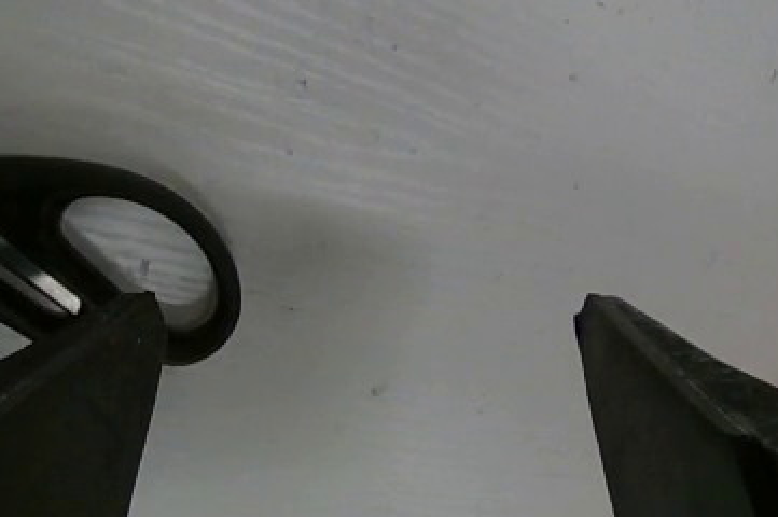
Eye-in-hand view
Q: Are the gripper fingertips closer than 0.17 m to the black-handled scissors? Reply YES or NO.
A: YES
